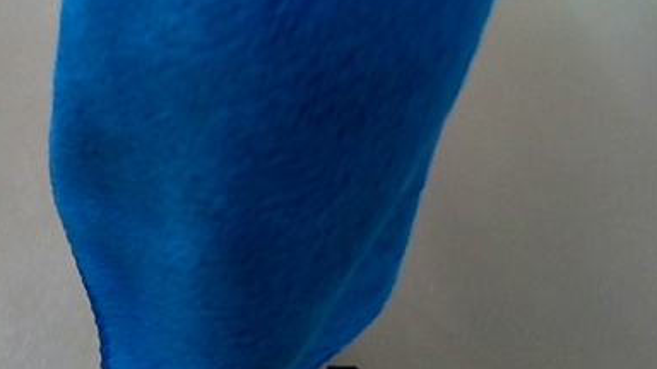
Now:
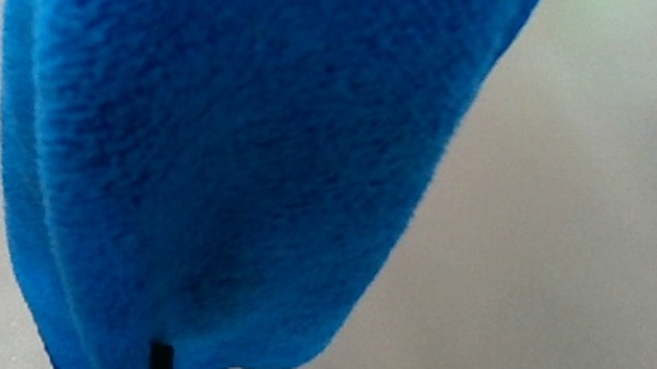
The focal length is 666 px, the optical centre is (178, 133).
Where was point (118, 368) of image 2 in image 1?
on the gripper
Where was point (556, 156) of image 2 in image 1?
[566, 49]
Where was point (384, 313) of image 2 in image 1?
hidden
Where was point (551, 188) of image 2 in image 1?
[561, 77]
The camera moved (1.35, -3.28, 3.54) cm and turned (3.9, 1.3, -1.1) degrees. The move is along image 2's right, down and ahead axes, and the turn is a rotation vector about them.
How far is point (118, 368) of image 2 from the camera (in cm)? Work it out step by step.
Same point in image 1: it moves with the camera, so can't triangulate
Depth ≈ 13.8 cm
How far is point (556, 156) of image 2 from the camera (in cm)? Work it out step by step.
Same point in image 1: (566, 49)
Lens distortion: small
With the camera's turn undone = (566, 49) rotated by (-3.9, -1.3, 1.1) degrees = (545, 103)
Disparity in y = 103 - 156 = -53 px
Pixels from centre = 103 - 133 = -30 px
Depth = (focal length * move down - pixels from centre * move ahead) / disparity = (666 * (-3.28) - (-30) * 3.54) / (-53) = (-2184.48 - (-106.2)) / (-53) = -2078.28 / (-53) = 39.2 cm
